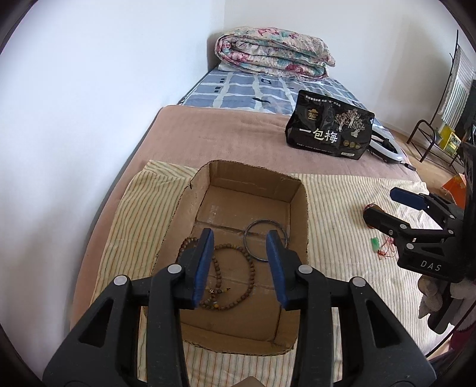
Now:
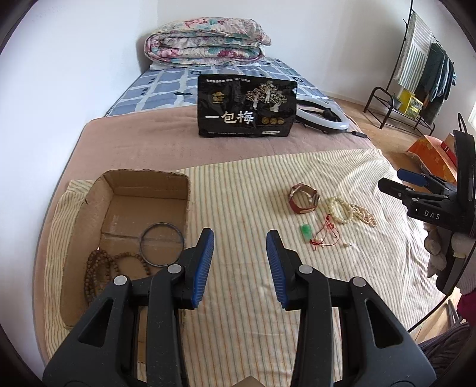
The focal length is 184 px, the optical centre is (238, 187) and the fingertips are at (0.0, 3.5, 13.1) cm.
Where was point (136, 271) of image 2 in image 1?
[238, 264]
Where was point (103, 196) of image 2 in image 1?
[203, 184]
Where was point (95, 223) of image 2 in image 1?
[192, 210]
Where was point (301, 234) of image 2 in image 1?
[372, 244]
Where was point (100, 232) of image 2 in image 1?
[194, 220]
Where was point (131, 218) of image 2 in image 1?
[232, 210]
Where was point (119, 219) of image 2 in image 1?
[218, 210]
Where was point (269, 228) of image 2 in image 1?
[351, 237]
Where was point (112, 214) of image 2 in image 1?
[209, 204]
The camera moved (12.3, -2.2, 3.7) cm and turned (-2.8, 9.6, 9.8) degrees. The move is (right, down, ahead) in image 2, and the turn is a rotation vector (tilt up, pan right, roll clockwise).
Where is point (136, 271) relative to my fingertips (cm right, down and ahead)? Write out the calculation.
Same point in image 1: (238, 264)
Lens distortion: too large to triangulate
Estimated depth ≈ 21.6 cm
Right of the camera ≈ -14.8 cm
Down from the camera ≈ 12.1 cm
Offset = (right, down, depth) − fingertips = (-14.8, 12.1, 21.6) − (0.0, 3.5, 13.1) = (-14.8, 8.6, 8.5) cm
Between the fingers? no
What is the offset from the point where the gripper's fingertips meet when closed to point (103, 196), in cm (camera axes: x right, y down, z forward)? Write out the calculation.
Same point in image 1: (203, 184)
Lens distortion: too large to triangulate
Estimated depth ≈ 25.5 cm
Right of the camera ≈ -23.4 cm
Down from the camera ≈ 1.5 cm
Offset = (right, down, depth) − fingertips = (-23.4, 1.5, 25.5) − (0.0, 3.5, 13.1) = (-23.4, -2.0, 12.4) cm
Between the fingers? no
